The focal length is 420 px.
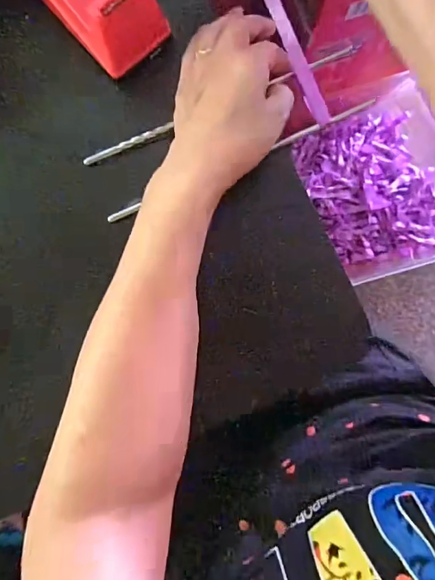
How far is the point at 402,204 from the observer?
0.74 meters

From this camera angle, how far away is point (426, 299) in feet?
3.56

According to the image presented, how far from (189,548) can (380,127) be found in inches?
28.34

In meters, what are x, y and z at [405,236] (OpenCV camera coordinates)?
(0.322, -0.095, 0.731)

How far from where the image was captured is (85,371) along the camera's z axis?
0.26 metres

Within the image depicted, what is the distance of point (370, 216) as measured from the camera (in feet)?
2.39

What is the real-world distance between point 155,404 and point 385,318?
3.049 ft

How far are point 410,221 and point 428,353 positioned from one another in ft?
1.60

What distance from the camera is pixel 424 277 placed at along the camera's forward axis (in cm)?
107.8

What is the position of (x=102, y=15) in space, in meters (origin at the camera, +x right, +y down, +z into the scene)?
(-0.076, -0.181, 0.252)

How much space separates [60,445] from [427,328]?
1.03 meters

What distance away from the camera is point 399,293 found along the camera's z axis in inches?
42.58

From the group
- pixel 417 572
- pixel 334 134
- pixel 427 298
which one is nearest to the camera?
pixel 417 572

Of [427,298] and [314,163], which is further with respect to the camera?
[427,298]

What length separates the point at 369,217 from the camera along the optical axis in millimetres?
728

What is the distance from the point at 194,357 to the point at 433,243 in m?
0.62

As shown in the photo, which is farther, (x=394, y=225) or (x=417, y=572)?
(x=394, y=225)

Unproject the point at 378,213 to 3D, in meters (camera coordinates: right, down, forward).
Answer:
(0.279, -0.136, 0.733)

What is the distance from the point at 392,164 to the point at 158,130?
0.57 metres

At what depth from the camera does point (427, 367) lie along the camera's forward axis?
43.29 inches

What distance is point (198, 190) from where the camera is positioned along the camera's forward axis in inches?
10.11

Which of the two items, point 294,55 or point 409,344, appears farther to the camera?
point 409,344

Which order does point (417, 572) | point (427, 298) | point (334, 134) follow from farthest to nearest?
point (427, 298) → point (334, 134) → point (417, 572)
